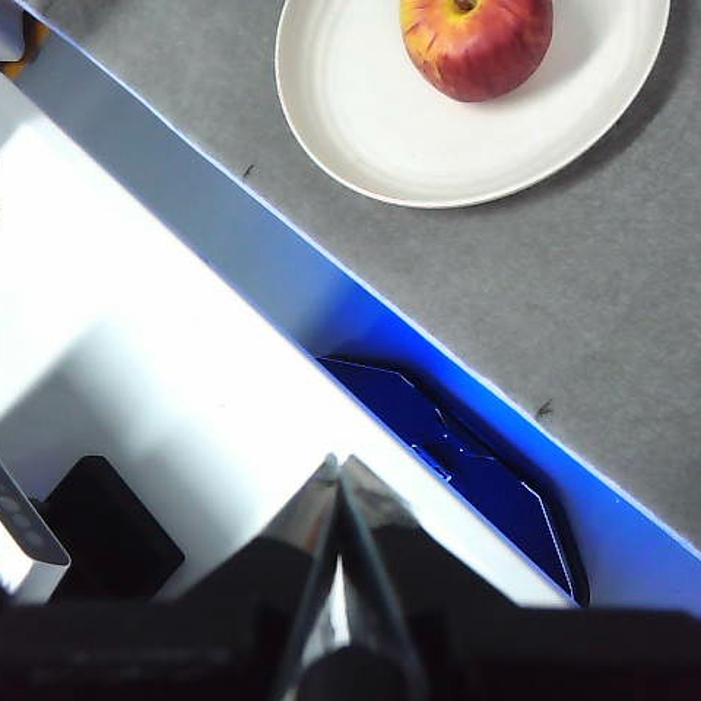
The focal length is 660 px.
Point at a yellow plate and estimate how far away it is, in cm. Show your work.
Position in the image: (374, 132)
Edges: (282, 103), (630, 103)
Span in the image = 630 - 282 = 348 px
Real span ≈ 18.1 cm
Depth = focal length · real span / span in the image = 660 · 18.1 / 348 = 34.3 cm
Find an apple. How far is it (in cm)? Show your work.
Position in the image: (476, 41)
Edges: (406, 51), (546, 51)
Span in the image = 546 - 406 = 140 px
Real span ≈ 6.7 cm
Depth = focal length · real span / span in the image = 660 · 6.7 / 140 = 31.6 cm
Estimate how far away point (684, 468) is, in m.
0.292
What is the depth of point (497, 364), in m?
0.327
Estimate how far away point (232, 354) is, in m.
0.373
